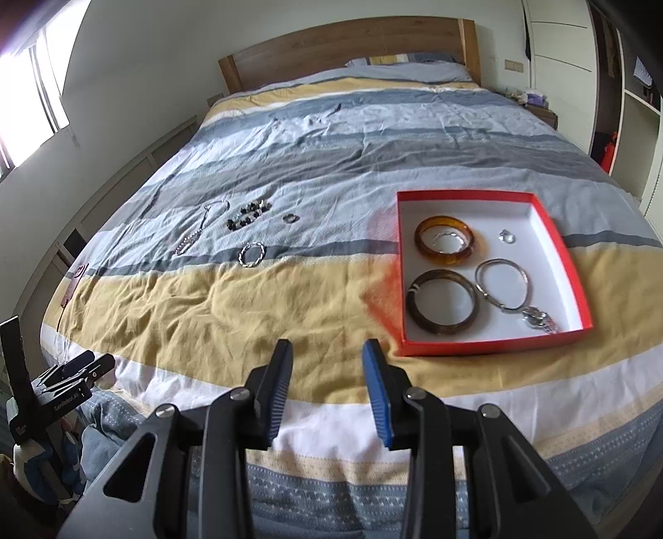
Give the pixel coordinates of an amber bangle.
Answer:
(444, 243)

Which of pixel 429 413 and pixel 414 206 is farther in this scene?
pixel 414 206

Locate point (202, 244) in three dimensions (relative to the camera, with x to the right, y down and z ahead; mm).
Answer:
(-217, -59, 399)

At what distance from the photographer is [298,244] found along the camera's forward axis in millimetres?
341

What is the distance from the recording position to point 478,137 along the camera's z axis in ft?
1.540

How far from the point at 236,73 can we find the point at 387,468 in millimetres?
2230

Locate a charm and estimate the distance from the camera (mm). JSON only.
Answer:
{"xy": [504, 286], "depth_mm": 233}

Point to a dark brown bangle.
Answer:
(443, 302)

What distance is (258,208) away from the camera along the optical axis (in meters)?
0.424

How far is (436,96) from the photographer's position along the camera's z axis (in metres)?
0.788

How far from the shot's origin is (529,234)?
0.262 metres

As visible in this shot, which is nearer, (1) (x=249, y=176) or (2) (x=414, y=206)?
(2) (x=414, y=206)

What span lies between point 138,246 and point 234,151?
1.468 ft

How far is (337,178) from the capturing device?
1.431 feet

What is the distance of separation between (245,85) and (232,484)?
7.115ft

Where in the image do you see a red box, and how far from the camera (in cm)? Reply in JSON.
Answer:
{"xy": [489, 195], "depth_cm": 27.8}

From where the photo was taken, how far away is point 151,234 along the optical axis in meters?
0.485

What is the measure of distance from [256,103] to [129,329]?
1.424m

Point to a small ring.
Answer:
[506,236]

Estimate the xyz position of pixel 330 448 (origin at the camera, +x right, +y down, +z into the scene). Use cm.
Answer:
(0.2, 13.5, 17.2)

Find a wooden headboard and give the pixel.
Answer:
(348, 46)

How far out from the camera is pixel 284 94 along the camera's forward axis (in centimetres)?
117.3

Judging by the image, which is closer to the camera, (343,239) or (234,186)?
(343,239)
